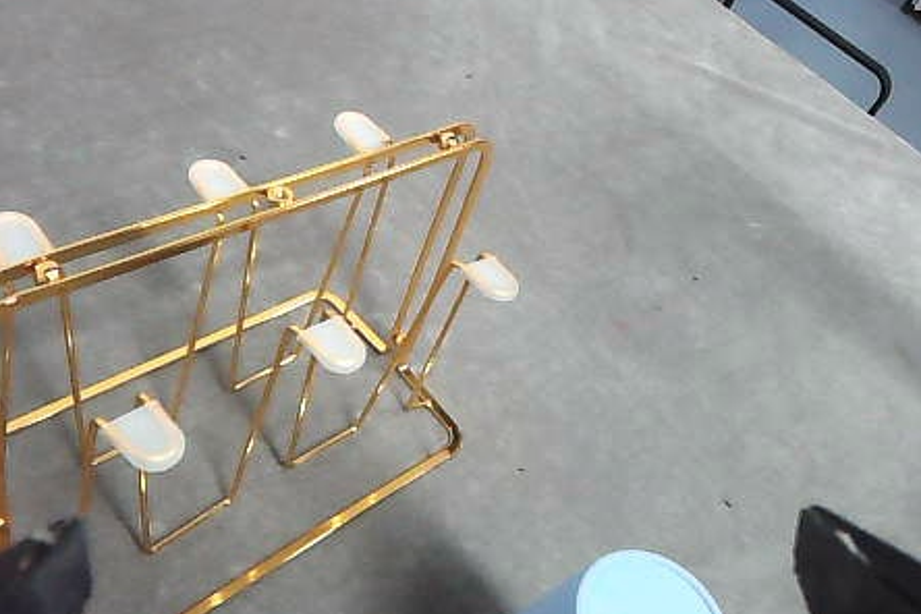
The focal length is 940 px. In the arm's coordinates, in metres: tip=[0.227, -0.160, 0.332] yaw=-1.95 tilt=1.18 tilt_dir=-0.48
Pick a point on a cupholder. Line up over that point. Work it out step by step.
Cupholder: at (212, 355)
Spot straight below the gripper: below the picture
Error right in the picture ≈ -0.061 m
Error up in the picture ≈ 0.289 m
Picture right, in the arm's axes = (cos(yaw), sin(yaw)) = (cos(-1.95), sin(-1.95)) = (-0.370, -0.929)
Picture up, in the arm's axes = (-sin(yaw), cos(yaw)) = (0.929, -0.370)
Move = error right · picture right + error up · picture up = -0.061 · (-0.370, -0.929) + 0.289 · (0.929, -0.370) = (0.291, -0.050) m
Goal = tip + move = (0.227, -0.160) + (0.291, -0.050) = (0.518, -0.210) m
Length of the move = √(0.291² + (-0.050)²) = 0.295 m
Lined up already (within 0.02 m)? 0.295 ≥ 0.02, so no
